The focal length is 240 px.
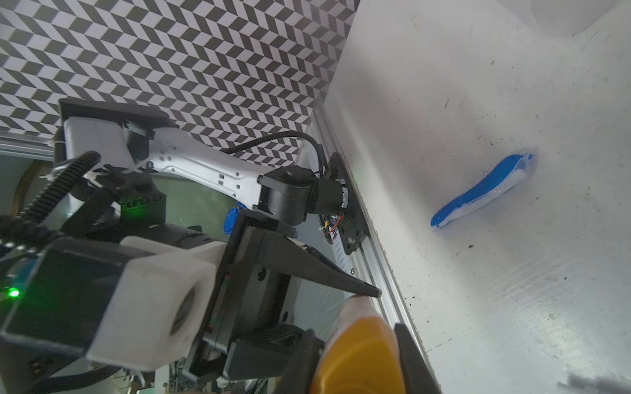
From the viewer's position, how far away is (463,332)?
21.1cm

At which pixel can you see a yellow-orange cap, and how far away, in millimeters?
[355, 364], 68 millimeters

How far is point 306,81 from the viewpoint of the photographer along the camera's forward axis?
23.64 inches

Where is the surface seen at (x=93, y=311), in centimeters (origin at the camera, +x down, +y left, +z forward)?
(3.6, 7.4, 9.0)

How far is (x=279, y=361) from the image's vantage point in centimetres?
14.6

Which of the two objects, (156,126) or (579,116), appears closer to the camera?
(579,116)

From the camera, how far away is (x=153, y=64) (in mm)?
535

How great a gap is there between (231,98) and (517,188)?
597mm

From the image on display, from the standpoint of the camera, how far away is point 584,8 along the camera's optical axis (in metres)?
0.154

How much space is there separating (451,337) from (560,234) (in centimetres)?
13.1

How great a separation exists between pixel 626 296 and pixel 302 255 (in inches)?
7.77

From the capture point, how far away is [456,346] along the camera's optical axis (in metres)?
0.216

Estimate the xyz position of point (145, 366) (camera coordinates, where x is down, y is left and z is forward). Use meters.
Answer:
(0.057, 0.060, 0.093)

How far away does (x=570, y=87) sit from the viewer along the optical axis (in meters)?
0.157

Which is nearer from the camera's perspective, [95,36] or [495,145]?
[495,145]

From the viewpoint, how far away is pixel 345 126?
0.460m

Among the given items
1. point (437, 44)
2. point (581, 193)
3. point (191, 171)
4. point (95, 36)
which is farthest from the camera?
point (95, 36)

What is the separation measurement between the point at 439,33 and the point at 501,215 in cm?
21.3
